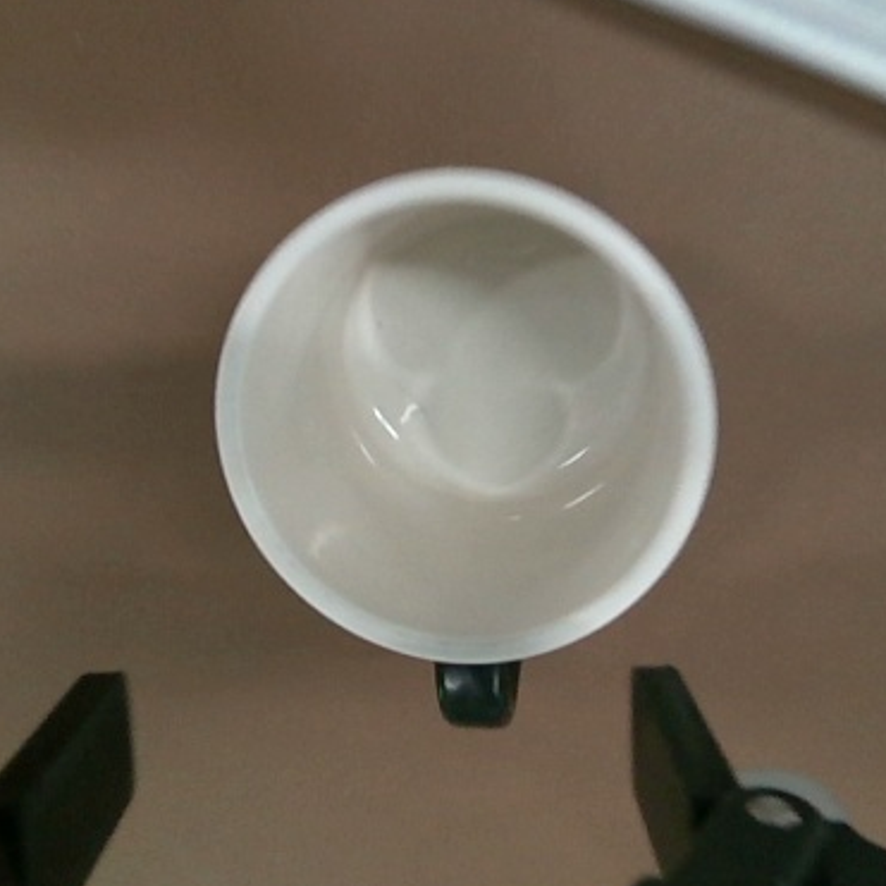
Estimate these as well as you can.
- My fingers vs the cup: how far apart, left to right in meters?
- Right 0.018 m
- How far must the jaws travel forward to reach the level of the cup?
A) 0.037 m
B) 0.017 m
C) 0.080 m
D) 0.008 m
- C) 0.080 m
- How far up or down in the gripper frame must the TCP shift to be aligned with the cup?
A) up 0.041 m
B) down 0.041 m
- A) up 0.041 m
